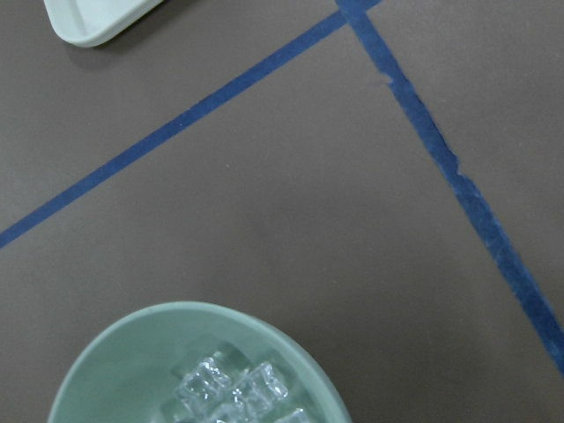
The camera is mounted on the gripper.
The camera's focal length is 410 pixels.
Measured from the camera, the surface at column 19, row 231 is 26.9 centimeters away.
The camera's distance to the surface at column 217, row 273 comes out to 21.7 centimeters.
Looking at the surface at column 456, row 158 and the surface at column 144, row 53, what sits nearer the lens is the surface at column 456, row 158.
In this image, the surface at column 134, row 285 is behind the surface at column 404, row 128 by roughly 3.7 centimeters.
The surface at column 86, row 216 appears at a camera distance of 25.2 centimeters.
